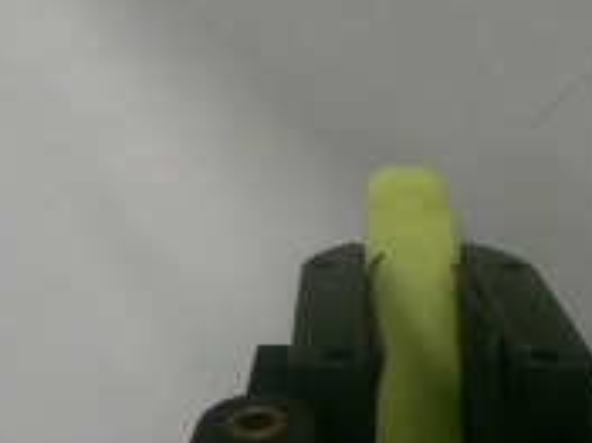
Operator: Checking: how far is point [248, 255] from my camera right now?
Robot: Approx. 16.0 cm.
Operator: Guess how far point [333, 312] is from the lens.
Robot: Approx. 8.6 cm.
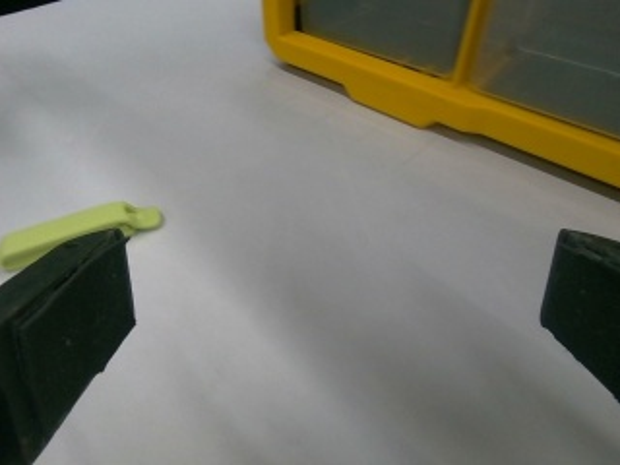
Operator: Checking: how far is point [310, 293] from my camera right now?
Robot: Approx. 16.4 cm.
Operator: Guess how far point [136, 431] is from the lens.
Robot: Approx. 12.8 cm.
